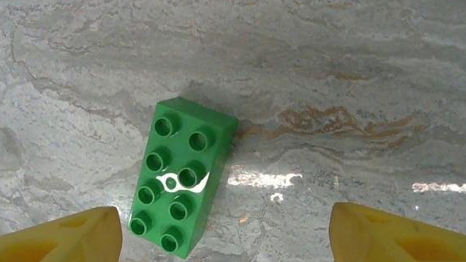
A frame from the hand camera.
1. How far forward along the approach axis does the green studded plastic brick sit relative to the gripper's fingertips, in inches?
1.6
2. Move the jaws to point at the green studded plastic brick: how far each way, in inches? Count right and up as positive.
(-0.5, +0.2)
